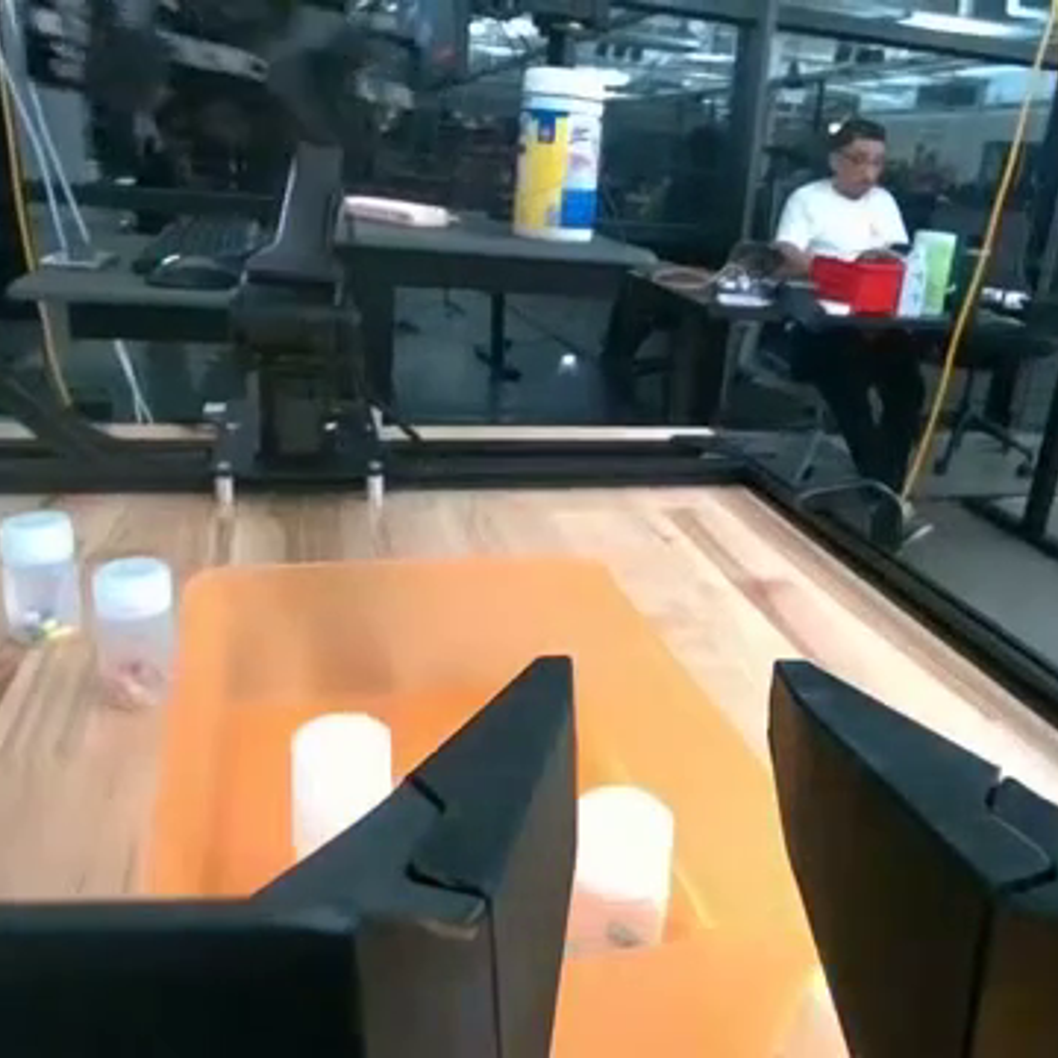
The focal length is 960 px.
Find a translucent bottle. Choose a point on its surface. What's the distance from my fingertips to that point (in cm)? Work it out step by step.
Where the fingertips would meet: pixel (687, 693), depth ≈ 10.9 cm
Translucent bottle: pixel (33, 533), depth ≈ 46.1 cm
Ahead = object depth − fingertip depth = 46.1 − 10.9 = 35.2 cm
Right of the fingertips ≈ -28.4 cm
Down from the fingertips ≈ -1.8 cm
Straight-line distance = √(ahead² + right² + down²) = √(35.2² + (-28.4)² + (-1.8)²) = 45.3 cm
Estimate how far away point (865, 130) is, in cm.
289.0
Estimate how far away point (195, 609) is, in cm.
39.7
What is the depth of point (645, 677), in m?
0.404
